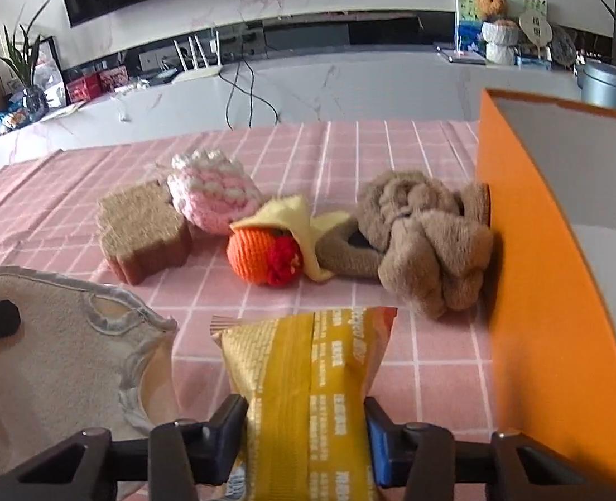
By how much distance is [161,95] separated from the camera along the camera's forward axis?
1.525 m

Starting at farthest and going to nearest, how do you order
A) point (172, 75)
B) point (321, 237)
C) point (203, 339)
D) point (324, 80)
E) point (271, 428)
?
1. point (172, 75)
2. point (324, 80)
3. point (321, 237)
4. point (203, 339)
5. point (271, 428)

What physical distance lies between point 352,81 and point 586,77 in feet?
2.820

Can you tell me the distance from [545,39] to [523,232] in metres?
1.654

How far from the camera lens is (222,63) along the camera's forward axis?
1596mm

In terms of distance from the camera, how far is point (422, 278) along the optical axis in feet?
0.761

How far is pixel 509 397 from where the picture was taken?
178mm

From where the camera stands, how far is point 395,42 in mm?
1557

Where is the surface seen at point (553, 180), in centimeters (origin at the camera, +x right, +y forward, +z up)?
(20.6, 30.8, 6.5)

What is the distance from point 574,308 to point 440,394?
11.6 cm

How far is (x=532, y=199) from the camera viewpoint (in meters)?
0.166

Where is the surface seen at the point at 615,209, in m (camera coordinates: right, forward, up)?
(0.277, 0.304, 0.048)

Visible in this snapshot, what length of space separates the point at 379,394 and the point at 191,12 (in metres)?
1.814

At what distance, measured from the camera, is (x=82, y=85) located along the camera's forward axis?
168.9cm

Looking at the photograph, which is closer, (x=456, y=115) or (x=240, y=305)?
(x=240, y=305)

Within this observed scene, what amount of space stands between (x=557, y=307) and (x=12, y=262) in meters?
0.500

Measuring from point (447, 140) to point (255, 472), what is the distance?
1.558ft

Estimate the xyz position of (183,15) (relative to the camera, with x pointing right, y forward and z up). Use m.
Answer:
(-0.523, 1.555, 1.032)

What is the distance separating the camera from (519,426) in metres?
0.156

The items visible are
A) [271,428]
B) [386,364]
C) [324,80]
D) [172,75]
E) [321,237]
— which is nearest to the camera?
[271,428]

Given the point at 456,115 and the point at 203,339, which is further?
the point at 456,115

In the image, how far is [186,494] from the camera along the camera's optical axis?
6.4 cm

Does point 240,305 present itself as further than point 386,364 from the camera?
Yes
